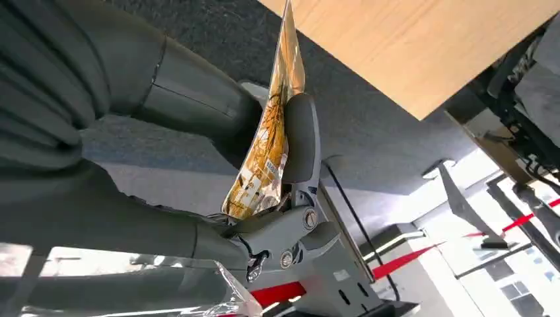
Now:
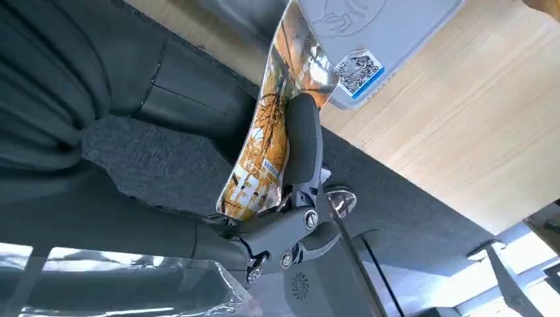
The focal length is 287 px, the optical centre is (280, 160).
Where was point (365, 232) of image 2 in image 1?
[328, 157]
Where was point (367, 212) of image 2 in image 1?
[329, 136]
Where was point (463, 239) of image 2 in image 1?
[419, 160]
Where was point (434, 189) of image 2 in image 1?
[347, 54]
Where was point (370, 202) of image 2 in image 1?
[331, 127]
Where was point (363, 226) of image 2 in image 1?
[326, 151]
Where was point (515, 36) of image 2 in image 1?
out of view
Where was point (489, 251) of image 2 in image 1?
[441, 169]
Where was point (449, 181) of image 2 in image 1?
[361, 46]
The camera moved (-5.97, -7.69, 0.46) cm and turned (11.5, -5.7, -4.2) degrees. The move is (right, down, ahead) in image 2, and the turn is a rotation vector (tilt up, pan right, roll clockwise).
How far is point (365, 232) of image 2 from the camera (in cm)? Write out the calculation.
In image 1: (328, 157)
Lens distortion: small
Corrected for the turn = (328, 157) rotated by (-11.5, 5.7, 4.2) degrees = (357, 221)
Disparity in y = 221 - 232 = -11 px
Pixels from centre = 221 - 160 = 61 px
Depth = (focal length · move down - pixels from centre · move ahead) / disparity = (287 · (-7.69) - 61 · 0.46) / (-11) = (-2207.03 - 28.06) / (-11) = -2235.09 / (-11) = 203.2 cm
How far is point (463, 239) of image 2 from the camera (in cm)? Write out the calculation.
In image 1: (419, 160)
Lens distortion: small
Corrected for the turn = (419, 160) rotated by (-11.5, 5.7, 4.2) degrees = (458, 232)
Disparity in y = 232 - 239 = -7 px, too small to triangulate
Depth ≈ 269.6 cm
